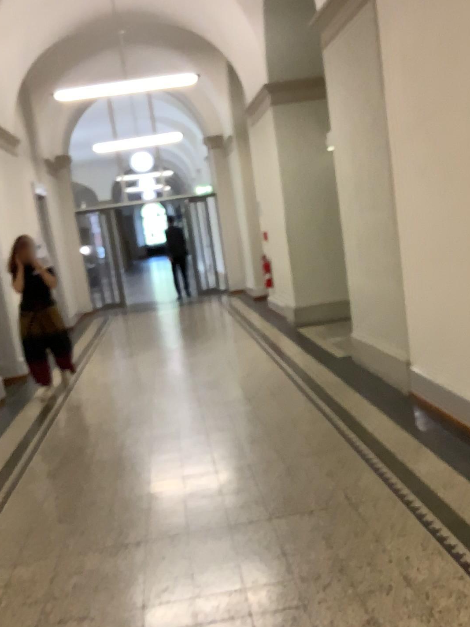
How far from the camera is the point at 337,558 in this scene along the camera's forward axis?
2889 millimetres

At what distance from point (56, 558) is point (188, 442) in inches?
62.7

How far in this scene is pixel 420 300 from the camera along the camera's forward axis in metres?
4.71

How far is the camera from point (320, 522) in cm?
327

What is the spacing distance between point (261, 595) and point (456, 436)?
1970 mm

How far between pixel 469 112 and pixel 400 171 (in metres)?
1.16

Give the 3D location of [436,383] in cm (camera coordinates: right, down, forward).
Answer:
(133, 46, 468)

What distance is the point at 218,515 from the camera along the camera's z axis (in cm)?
349

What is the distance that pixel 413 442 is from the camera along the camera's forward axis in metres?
4.15

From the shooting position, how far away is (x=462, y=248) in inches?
156

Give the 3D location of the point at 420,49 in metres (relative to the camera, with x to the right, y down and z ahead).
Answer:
(1.07, -1.53, 4.20)

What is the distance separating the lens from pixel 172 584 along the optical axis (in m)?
2.85

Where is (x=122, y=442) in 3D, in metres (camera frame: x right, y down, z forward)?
(-0.78, 0.90, 4.95)

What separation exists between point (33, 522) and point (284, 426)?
5.93ft

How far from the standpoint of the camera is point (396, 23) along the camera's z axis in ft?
14.9

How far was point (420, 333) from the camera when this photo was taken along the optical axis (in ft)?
15.8
